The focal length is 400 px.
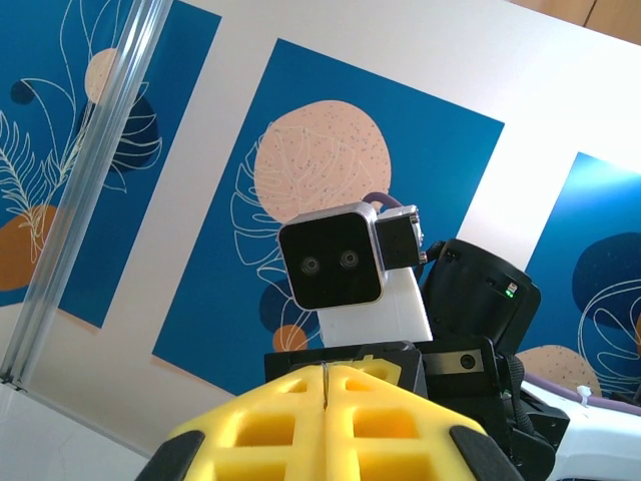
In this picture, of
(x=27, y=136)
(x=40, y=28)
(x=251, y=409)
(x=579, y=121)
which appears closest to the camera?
(x=251, y=409)

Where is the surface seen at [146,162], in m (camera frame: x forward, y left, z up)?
(0.723, 0.321, 0.142)

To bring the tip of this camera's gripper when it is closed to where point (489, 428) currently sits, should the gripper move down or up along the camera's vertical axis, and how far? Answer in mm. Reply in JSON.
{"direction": "down", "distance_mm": 41}

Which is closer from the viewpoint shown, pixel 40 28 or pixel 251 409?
pixel 251 409

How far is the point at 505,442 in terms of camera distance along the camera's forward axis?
154 millimetres

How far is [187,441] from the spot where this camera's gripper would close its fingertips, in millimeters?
40

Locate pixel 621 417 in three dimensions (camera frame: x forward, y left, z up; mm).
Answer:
(330, -254, -150)

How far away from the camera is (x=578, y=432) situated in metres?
0.277

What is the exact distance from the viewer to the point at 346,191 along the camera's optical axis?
2.226 feet

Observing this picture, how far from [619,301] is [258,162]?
2.095ft

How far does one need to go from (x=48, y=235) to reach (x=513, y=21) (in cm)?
89.0

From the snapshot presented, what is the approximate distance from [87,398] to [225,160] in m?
0.522

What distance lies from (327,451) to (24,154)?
726 millimetres

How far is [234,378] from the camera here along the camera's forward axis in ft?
2.318

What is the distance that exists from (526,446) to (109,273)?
2.383 ft

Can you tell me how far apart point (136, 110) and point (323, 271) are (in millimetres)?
691

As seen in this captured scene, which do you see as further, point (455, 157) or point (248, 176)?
point (248, 176)

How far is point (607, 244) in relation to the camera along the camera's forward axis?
628 mm

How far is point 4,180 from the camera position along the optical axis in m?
0.586

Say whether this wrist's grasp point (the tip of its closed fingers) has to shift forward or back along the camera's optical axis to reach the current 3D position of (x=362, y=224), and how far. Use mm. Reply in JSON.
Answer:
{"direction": "forward", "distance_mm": 75}

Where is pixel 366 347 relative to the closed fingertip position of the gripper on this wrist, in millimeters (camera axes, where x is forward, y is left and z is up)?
(74, -18, -11)

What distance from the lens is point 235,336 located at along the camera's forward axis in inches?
27.78

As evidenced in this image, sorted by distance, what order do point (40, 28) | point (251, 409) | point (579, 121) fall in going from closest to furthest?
point (251, 409) < point (40, 28) < point (579, 121)

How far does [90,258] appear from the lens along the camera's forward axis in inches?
29.09

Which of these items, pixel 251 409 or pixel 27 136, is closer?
pixel 251 409

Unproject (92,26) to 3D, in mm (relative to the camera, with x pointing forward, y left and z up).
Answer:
(623, 365, 341)

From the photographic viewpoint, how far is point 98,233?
28.99 inches
